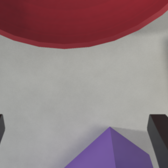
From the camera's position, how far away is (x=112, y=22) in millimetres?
151

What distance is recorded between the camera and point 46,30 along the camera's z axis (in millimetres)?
153

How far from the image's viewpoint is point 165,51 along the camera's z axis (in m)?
0.196

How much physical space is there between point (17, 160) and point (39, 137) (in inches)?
1.46

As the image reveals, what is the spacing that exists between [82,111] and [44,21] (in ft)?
0.307

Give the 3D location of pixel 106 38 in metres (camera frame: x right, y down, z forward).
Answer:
(0.013, -0.026, 0.143)

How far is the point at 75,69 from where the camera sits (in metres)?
0.203

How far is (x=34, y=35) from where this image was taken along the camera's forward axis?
0.147 m

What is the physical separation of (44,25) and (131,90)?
3.75 inches

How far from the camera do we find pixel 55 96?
8.45 inches

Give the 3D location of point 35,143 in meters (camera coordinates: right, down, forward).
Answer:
(-0.046, 0.056, 0.239)

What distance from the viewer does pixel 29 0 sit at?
0.525 feet

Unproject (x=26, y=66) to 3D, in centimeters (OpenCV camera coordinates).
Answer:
(-4.6, -1.4, 20.2)

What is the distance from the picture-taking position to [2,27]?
0.142 metres

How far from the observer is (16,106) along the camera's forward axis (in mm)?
220
